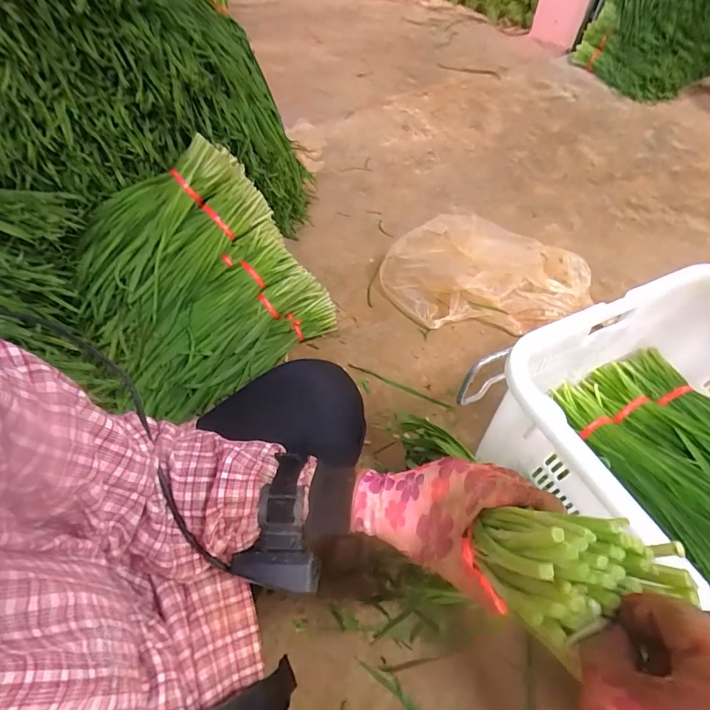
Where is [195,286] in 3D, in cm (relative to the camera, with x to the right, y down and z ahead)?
(-32.6, -14.1, 86.0)

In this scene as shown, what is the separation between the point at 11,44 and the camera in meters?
0.67

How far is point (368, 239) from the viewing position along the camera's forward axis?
4.090 feet

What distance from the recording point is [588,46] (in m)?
2.16

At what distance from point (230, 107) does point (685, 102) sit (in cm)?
222.8

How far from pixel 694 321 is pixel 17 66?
1.20 metres

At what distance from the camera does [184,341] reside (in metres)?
0.83

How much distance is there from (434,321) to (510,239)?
368 mm

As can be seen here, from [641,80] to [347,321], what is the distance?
6.642 feet

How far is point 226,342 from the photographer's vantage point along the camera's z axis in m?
0.85

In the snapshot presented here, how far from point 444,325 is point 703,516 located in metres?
0.62

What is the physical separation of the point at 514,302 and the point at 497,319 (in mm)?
65

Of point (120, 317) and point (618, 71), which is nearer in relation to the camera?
point (120, 317)

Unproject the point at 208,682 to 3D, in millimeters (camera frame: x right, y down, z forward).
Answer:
(-110, 247, 316)

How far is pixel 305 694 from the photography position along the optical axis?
0.61 m

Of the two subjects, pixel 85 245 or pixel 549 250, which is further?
pixel 549 250

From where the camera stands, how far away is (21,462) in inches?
8.68

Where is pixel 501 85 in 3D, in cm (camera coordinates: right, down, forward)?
(73.9, -136.5, 211.9)

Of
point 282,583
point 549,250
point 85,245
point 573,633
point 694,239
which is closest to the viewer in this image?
point 573,633

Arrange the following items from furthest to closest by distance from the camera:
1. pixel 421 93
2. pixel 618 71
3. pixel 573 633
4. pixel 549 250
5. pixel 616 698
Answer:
pixel 618 71 → pixel 421 93 → pixel 549 250 → pixel 573 633 → pixel 616 698

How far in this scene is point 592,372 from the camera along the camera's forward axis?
0.79 metres

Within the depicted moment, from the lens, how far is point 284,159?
1.10 m

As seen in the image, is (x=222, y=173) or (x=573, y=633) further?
(x=222, y=173)
